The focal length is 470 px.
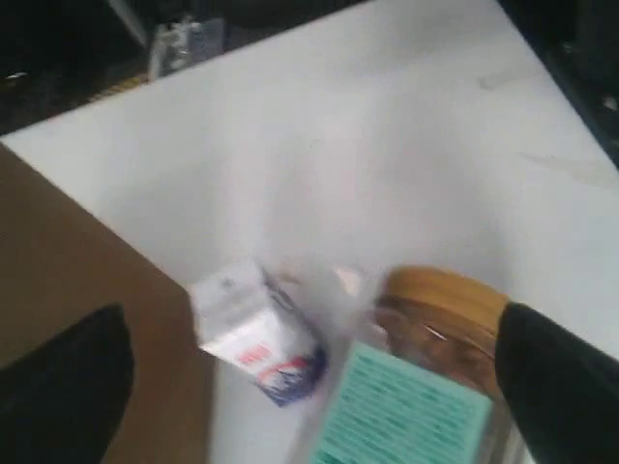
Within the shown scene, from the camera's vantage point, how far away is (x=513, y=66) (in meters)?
0.408

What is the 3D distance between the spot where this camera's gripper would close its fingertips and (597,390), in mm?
61

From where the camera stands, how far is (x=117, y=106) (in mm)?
575

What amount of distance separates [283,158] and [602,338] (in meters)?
0.280

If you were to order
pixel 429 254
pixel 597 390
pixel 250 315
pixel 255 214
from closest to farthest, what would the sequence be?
pixel 597 390, pixel 250 315, pixel 429 254, pixel 255 214

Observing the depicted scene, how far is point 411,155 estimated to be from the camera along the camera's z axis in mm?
396

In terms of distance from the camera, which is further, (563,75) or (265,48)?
(265,48)

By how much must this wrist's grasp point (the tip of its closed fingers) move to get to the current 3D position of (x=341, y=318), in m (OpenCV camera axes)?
(0.023, 0.045, 0.220)

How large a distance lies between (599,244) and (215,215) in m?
0.297

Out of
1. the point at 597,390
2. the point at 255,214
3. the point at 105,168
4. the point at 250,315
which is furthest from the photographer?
the point at 105,168

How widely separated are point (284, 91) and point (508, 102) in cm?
21.4

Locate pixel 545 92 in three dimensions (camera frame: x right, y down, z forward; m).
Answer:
(0.190, -0.095, 0.384)

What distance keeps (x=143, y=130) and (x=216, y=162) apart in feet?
0.401

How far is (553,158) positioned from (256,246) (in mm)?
238

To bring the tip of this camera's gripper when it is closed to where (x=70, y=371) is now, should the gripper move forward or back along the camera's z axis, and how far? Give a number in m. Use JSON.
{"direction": "back", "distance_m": 0.028}

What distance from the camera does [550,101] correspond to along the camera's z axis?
14.87 inches

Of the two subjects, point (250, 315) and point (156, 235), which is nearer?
point (250, 315)

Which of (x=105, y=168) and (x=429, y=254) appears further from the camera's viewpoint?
(x=105, y=168)

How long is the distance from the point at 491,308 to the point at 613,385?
0.458 feet

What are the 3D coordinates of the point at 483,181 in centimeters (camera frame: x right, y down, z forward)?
(13.3, -2.2, 36.2)

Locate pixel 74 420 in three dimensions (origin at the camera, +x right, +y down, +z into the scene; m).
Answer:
(-0.045, 0.041, 0.094)

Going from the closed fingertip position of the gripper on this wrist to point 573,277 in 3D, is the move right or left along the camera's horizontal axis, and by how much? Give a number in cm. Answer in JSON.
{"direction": "right", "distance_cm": 16.6}

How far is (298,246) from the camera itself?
15.18 inches

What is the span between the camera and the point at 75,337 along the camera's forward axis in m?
0.097

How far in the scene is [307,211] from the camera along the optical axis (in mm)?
401

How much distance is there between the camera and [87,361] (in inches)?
3.85

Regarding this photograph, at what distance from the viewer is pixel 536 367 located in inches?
3.97
